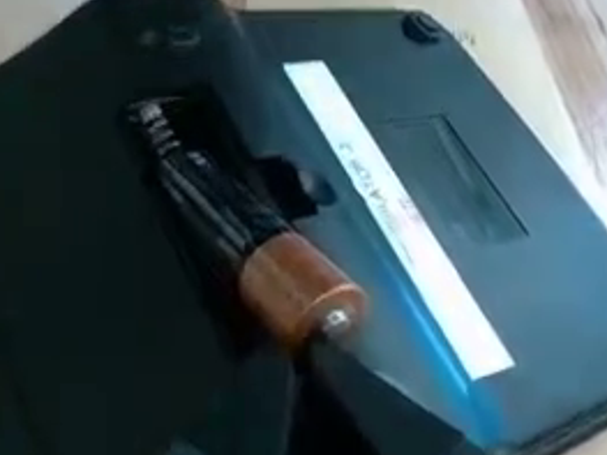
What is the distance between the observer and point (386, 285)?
135mm

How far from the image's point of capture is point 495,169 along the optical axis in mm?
175

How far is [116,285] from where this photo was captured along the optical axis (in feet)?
0.413

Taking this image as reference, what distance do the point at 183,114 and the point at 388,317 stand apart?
0.052 metres

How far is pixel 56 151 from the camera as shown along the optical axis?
0.460ft

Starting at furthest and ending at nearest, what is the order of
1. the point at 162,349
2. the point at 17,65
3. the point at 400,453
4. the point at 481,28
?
1. the point at 481,28
2. the point at 17,65
3. the point at 162,349
4. the point at 400,453

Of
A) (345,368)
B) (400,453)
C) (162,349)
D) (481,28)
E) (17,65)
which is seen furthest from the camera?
(481,28)

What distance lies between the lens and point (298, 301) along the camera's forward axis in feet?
0.365

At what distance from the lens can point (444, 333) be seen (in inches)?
5.37

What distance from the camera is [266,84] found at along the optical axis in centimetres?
15.0

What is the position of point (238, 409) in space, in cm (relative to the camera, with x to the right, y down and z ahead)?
(-0.7, 2.0, 8.0)

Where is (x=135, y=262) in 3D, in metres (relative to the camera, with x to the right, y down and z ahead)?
(-0.029, 0.006, 0.126)

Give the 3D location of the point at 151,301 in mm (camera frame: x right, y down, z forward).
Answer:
(-25, 12, 123)

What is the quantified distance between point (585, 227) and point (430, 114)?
43 mm

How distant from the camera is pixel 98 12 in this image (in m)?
0.151

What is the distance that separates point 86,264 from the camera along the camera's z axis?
0.129 metres

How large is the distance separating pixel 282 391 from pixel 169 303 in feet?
0.134

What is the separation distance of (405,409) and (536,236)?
9.4 cm

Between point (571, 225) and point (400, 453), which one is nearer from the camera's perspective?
point (400, 453)

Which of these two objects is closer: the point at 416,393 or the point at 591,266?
the point at 416,393

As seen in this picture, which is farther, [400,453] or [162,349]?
[162,349]

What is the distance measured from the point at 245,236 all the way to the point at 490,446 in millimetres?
54

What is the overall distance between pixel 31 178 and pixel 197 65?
0.038 metres
